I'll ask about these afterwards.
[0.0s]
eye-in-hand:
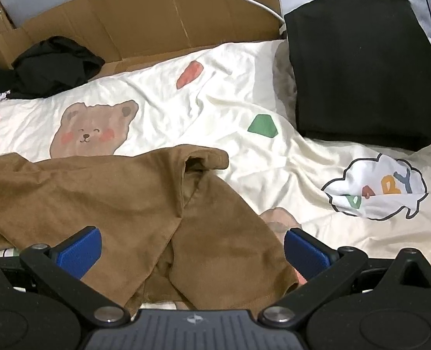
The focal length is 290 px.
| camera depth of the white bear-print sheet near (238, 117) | 50.4 cm |
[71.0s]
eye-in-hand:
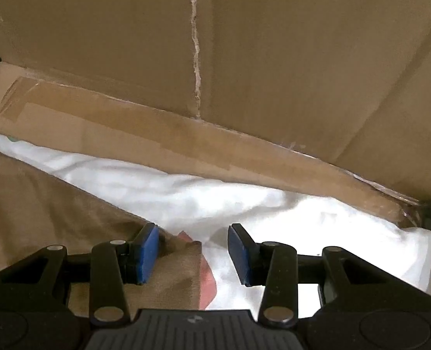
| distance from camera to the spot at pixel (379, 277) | 7.0 cm |
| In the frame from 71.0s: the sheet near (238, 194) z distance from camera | 18.7 cm |
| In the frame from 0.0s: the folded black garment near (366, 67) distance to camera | 37.8 cm |
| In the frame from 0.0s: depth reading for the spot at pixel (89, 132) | 57.5 cm |
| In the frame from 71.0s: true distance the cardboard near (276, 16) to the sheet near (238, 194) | 11.2 cm |
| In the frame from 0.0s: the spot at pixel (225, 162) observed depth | 42.4 cm |
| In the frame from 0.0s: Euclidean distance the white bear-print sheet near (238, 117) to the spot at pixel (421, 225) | 35.4 cm |
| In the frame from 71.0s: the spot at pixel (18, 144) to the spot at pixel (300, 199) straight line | 23.1 cm |
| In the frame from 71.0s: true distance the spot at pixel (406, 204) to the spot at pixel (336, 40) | 16.9 cm |
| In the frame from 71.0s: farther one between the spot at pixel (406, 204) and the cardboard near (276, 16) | the spot at pixel (406, 204) |
